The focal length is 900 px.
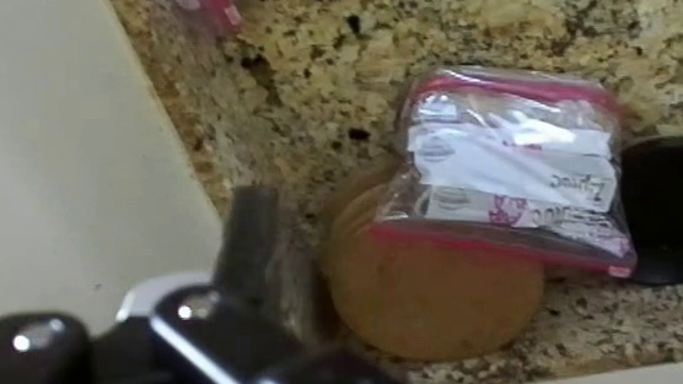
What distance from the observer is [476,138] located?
675 mm

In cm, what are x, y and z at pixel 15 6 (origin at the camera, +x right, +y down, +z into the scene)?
(-17.6, -10.1, 48.8)

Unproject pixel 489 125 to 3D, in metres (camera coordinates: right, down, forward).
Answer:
(0.112, -0.050, 0.676)

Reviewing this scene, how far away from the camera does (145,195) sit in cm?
59.8

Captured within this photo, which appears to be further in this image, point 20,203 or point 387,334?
point 387,334

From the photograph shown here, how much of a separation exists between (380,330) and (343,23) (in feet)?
0.896

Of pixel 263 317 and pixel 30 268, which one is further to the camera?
pixel 30 268

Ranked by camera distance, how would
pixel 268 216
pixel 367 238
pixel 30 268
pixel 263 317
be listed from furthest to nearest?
pixel 367 238 → pixel 30 268 → pixel 268 216 → pixel 263 317

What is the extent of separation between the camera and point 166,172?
633 mm

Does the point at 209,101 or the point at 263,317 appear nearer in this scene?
the point at 263,317

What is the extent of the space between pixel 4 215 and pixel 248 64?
30.6 centimetres

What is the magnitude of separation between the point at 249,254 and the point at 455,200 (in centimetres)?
55.2

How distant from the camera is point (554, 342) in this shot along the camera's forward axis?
2.637ft

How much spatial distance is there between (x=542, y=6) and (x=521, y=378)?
0.336m

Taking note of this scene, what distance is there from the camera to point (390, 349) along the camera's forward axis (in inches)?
31.69

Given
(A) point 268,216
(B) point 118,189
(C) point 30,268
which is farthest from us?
(B) point 118,189

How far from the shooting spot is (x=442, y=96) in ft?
2.261

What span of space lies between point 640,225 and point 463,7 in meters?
0.242

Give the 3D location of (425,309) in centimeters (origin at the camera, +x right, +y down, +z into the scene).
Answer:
(7.2, 10.0, 77.1)

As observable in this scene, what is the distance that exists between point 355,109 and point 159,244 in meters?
0.215

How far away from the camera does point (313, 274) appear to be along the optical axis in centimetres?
81.6

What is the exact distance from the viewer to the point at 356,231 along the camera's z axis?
2.435 ft

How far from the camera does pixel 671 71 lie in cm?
69.7
